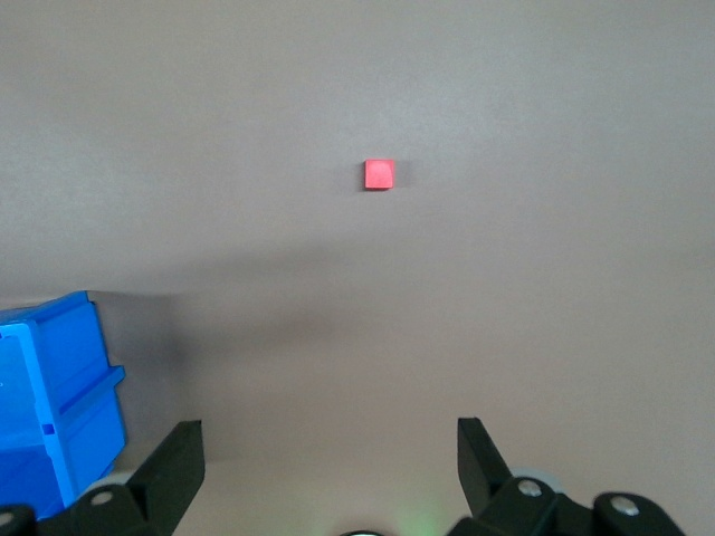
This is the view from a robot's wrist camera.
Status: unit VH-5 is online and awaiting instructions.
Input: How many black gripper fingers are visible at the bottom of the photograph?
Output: Two black gripper fingers are visible.
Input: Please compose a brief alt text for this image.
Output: A gripper's view of a small red cube and a blue plastic bin on a plain grey surface.
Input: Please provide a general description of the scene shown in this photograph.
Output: The photograph shows a plain greyish surface with a small pinkish-red cube resting on it. A blue plastic container is partly visible at the left edge, and two black gripper fingers extend into view along the bottom.
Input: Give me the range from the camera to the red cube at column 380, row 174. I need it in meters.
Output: Depth: 0.541 m.
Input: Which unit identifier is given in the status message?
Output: VH-5
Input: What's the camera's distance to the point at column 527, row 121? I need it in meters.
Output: It's about 0.562 m away.
